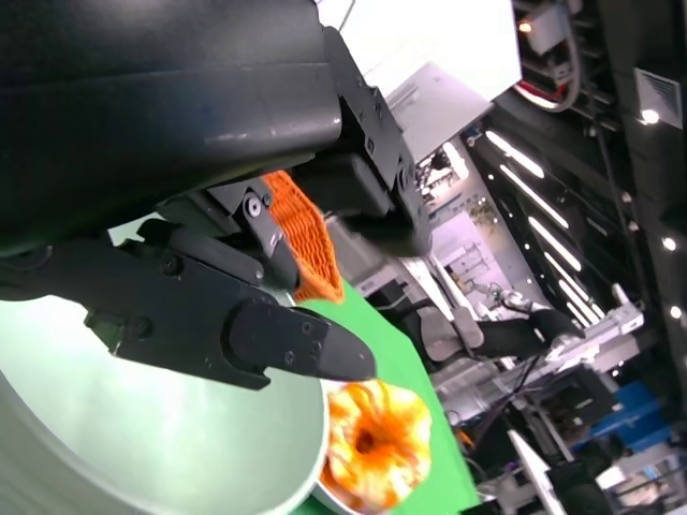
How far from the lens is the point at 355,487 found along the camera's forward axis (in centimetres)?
35.2

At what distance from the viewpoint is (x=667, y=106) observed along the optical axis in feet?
10.523

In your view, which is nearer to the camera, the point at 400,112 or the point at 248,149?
the point at 248,149

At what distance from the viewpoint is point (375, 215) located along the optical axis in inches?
5.28

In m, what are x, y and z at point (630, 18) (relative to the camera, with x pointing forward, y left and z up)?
(3.091, -2.074, 1.779)

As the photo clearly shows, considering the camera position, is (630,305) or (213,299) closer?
(213,299)

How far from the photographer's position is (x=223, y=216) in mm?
133

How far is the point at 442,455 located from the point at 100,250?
719 millimetres

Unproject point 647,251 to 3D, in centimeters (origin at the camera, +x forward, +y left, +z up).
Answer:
(508.4, -361.6, 8.6)

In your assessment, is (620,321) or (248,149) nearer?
(248,149)

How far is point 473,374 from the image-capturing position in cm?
273.0

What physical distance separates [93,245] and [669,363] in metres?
6.799

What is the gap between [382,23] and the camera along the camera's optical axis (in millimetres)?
1939

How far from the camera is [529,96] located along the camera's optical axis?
5044 millimetres

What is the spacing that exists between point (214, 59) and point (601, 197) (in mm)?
6115

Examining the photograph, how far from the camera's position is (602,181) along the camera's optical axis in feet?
15.782

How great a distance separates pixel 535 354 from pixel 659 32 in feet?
8.587
